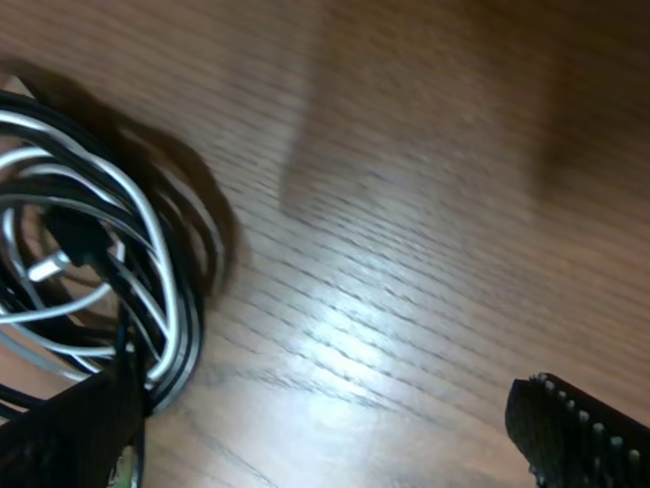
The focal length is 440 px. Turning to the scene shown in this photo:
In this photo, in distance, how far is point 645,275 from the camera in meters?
0.132

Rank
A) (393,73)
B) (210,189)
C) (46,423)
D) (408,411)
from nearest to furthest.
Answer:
(46,423) → (393,73) → (210,189) → (408,411)

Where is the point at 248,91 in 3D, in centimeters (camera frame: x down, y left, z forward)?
(-4.6, 2.3, 13.2)

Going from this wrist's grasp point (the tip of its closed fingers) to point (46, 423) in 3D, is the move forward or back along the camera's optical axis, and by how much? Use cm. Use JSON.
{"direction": "back", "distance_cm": 2.6}

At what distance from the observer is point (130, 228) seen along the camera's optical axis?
0.434 ft

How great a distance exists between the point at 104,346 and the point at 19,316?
3.1cm

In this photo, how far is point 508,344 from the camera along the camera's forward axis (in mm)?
149

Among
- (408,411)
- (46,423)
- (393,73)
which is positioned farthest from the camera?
(408,411)

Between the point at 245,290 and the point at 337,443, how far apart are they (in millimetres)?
77

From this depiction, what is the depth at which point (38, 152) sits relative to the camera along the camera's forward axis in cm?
13.4

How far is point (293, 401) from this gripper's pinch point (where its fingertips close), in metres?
0.088

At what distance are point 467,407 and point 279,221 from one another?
9.7 cm

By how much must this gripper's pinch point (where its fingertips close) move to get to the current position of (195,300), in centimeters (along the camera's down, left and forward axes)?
(-1.6, 4.0, 4.3)

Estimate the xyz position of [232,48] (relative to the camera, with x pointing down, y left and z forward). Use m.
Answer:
(-0.057, 0.027, 0.128)

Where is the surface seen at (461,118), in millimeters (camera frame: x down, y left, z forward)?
(-35, -38, 124)

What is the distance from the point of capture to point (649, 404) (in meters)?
0.148

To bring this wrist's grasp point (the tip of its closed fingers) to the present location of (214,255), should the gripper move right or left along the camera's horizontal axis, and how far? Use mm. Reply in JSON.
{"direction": "left", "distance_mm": 38}

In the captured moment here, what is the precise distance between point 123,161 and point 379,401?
5.02 inches

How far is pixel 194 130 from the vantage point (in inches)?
5.53

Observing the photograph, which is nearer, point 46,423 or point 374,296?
point 46,423

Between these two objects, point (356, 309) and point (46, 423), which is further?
point (356, 309)

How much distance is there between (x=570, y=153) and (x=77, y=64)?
0.152 m

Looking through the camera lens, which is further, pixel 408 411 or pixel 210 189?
pixel 408 411

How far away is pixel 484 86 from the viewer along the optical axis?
12.0 cm

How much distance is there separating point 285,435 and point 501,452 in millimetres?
87

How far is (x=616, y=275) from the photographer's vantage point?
13.3cm

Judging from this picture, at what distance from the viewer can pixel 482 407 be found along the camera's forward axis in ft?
0.529
